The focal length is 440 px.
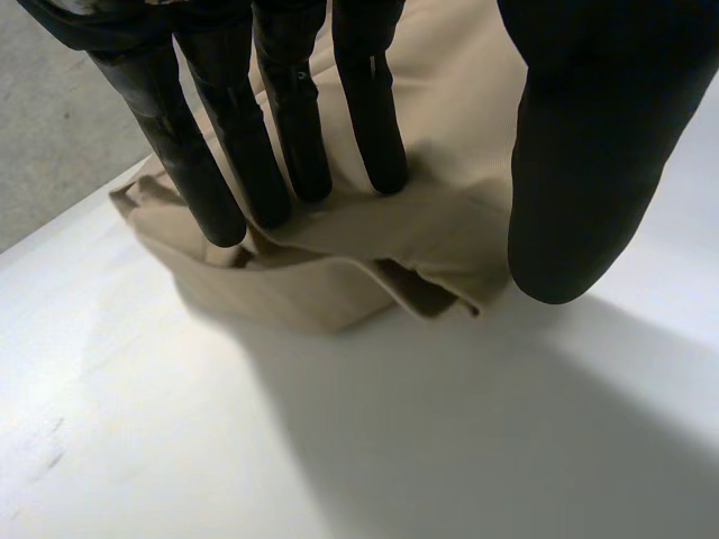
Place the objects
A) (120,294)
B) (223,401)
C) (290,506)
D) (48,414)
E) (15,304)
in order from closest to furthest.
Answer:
(290,506) < (223,401) < (48,414) < (120,294) < (15,304)

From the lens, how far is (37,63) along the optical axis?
57.7cm

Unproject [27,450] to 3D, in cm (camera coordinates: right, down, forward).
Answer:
(-13.8, 7.4, 18.1)

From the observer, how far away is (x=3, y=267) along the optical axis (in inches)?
19.42

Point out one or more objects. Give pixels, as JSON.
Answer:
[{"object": "bunched hem", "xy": [371, 240]}]

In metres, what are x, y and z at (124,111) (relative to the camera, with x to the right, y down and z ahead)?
(-0.345, -0.236, 0.639)

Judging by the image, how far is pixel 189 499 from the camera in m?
0.13

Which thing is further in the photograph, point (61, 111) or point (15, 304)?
point (61, 111)

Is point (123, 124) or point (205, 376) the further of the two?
point (123, 124)

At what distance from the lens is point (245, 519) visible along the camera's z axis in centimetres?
11.7

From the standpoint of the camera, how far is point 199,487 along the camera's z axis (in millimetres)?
129

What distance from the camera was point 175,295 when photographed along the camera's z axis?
0.22m

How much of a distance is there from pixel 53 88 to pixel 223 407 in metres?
0.65

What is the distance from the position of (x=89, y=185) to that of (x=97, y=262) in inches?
15.40

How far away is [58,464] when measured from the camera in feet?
0.54

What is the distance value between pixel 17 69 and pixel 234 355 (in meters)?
0.64

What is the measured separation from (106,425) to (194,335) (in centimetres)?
4.6

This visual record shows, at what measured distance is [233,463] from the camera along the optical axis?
0.426ft
